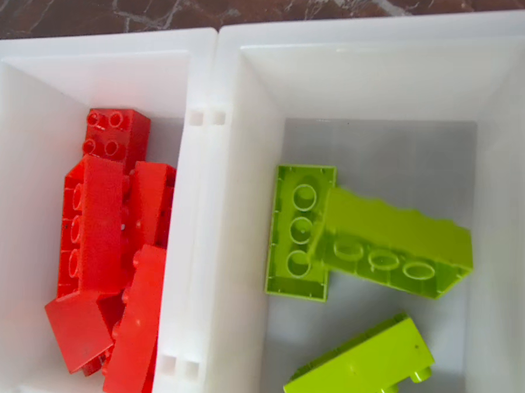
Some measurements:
How long is the green brick at (403,249)? Reply in plain English. Maybe 6.5 cm.
How wide is the green brick at (403,249) from the gripper's point of view? Reply in plain English. Around 3.2 cm, I'd say.
How far does the red lego at (131,366) sit from the green lego at (361,371)? Reply in plain English. That's roughly 9.9 cm.
Let me know the depth of the green brick at (403,249). Reply in plain English. Depth: 16.7 cm.
